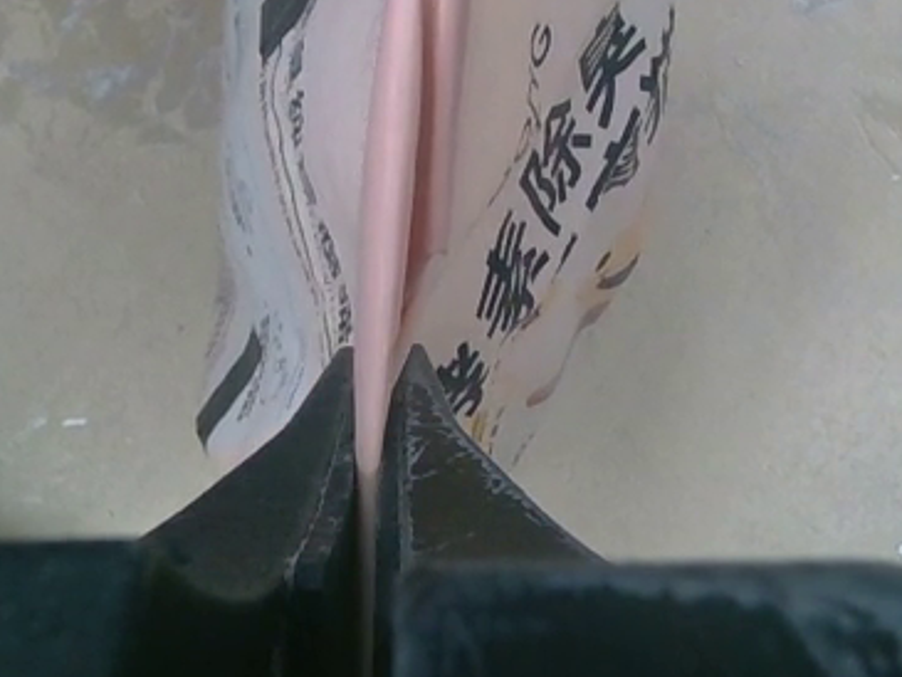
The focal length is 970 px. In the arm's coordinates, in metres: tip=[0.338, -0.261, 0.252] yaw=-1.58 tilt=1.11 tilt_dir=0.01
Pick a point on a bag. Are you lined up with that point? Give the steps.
Bag: at (453, 21)
Going straight down, the gripper lands at: (381, 365)
Gap right in the image ≈ 0.012 m
Gap up in the image ≈ 0.039 m
Image right, in the arm's axes = (cos(yaw), sin(yaw)) = (cos(-1.58), sin(-1.58)) = (-0.009, -1.000)
Image up, in the arm's axes = (-sin(yaw), cos(yaw)) = (1.000, -0.009)
Move = gap right × image right + gap up × image up = 0.012 × (-0.009, -1.000) + 0.039 × (1.000, -0.009) = (0.039, -0.012) m
Target = tip + move = (0.338, -0.261) + (0.039, -0.012) = (0.377, -0.273) m
Distance to move = √(0.039² + (-0.012)²) = 0.041 m
Lined up (within 0.02 m)? 0.041 ≥ 0.02, so no
